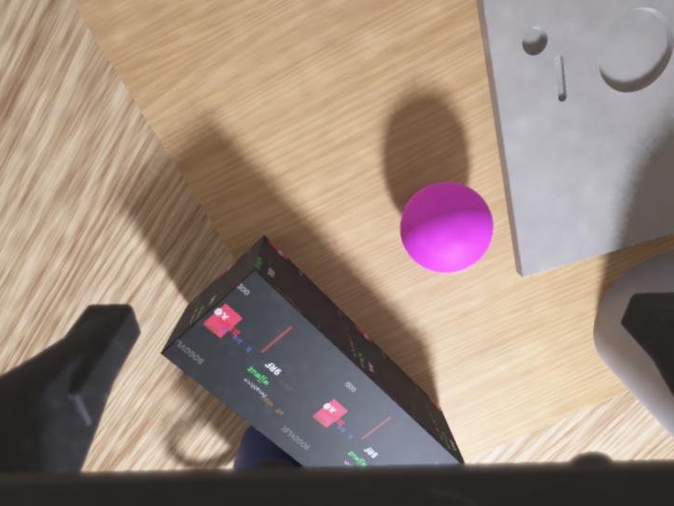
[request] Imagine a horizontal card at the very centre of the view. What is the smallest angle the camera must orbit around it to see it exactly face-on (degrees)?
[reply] About 20 degrees.
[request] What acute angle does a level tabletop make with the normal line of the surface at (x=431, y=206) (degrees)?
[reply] About 33 degrees.
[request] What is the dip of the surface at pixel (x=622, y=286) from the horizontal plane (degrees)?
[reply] About 84 degrees.
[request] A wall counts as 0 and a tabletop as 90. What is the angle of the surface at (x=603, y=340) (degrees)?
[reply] About 6 degrees.
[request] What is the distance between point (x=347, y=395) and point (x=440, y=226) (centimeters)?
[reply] About 11.8 centimeters.
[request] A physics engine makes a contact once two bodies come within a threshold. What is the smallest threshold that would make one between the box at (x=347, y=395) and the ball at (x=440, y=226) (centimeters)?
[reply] About 6.5 centimeters.
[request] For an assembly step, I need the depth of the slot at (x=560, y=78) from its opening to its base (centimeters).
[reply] About 0.3 centimeters.
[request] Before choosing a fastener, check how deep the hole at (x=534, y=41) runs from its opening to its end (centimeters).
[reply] About 0.6 centimeters.
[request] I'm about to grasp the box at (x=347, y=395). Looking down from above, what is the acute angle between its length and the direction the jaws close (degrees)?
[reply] About 49 degrees.
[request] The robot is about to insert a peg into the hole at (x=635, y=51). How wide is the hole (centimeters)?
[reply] About 4.7 centimeters.
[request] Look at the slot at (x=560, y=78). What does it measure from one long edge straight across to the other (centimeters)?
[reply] About 0.5 centimeters.
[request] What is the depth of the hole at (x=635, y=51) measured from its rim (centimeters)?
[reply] About 0.5 centimeters.
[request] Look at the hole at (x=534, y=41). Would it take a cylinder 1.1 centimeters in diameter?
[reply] Yes.
